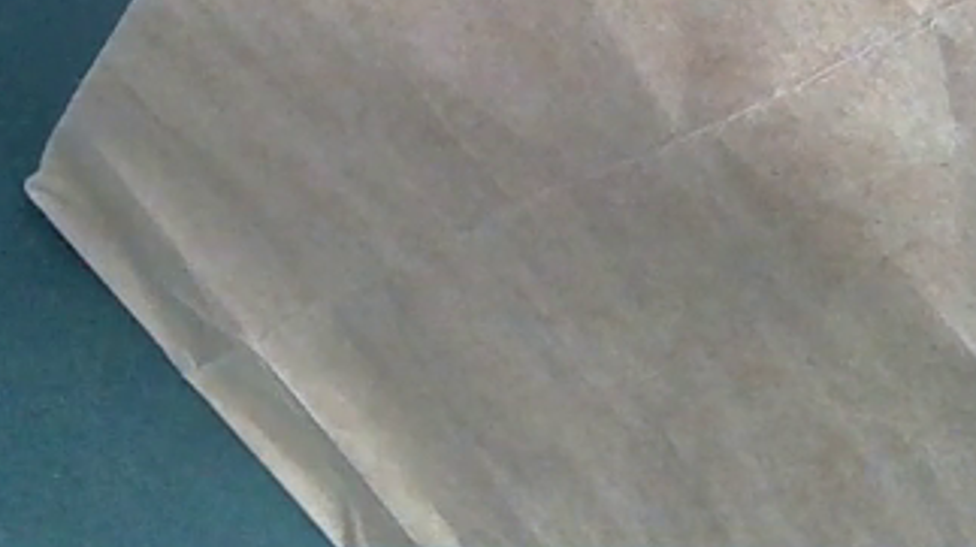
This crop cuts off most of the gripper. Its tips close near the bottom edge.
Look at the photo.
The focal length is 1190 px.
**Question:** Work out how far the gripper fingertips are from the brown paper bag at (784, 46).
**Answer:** roughly 54 millimeters

